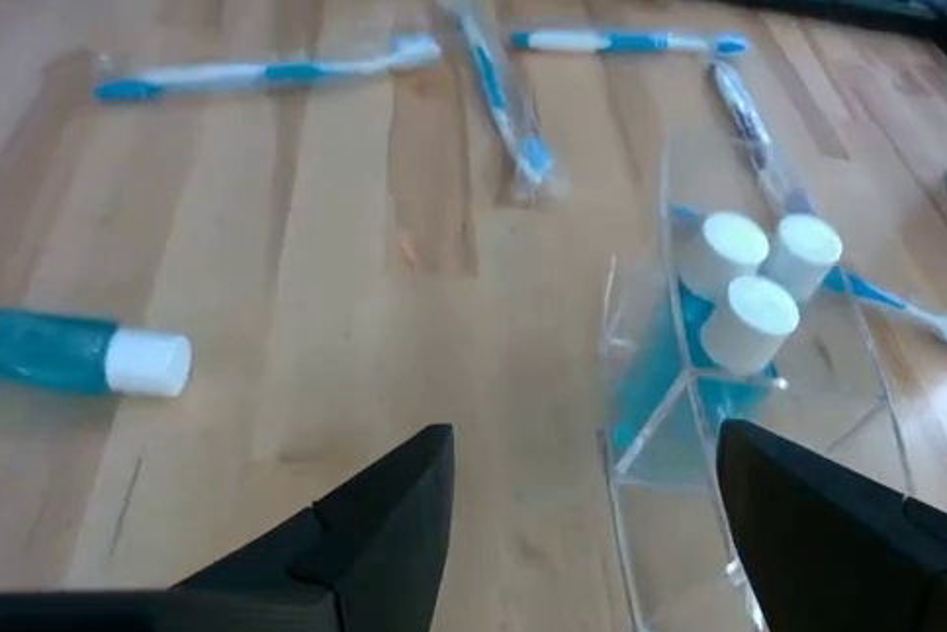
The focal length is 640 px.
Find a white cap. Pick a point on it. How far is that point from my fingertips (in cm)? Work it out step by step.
Where the fingertips would meet: at (601, 454), depth ≈ 10.9 cm
White cap: at (147, 362), depth ≈ 21.7 cm
Forward = object depth − fingertip depth = 21.7 − 10.9 = 10.8 cm
Right of the fingertips ≈ -14.5 cm
Down from the fingertips ≈ -1.3 cm
Total distance = √(forward² + right² + down²) = √(10.8² + (-14.5)² + (-1.3)²) = 18.1 cm
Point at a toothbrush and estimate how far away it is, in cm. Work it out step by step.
Location: (143, 87)
Edge pixels: (94, 95), (438, 50)
Size in the image = √((438 − 94)² + (95 − 50)²) = 347 px
Real size ≈ 18.7 cm
Distance = focal length × real size ÷ size in the image = 640 × 18.7 ÷ 347 = 34.5 cm
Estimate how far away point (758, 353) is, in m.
0.186
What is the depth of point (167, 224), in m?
0.277
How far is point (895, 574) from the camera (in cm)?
6.3
